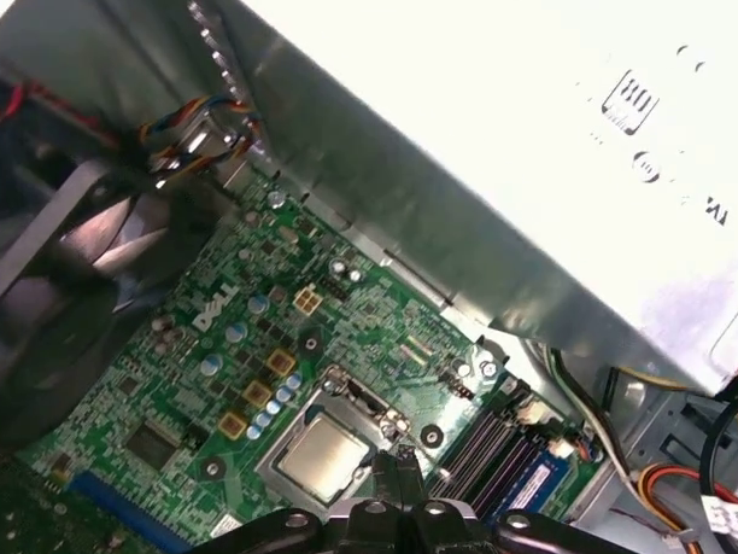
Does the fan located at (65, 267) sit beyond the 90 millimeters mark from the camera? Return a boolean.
true
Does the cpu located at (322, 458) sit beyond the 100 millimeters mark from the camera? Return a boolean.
true
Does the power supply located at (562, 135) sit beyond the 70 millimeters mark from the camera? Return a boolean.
true
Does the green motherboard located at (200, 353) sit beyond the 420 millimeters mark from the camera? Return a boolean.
false
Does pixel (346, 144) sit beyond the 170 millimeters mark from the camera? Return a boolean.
false
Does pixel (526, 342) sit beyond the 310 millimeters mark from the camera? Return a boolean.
false
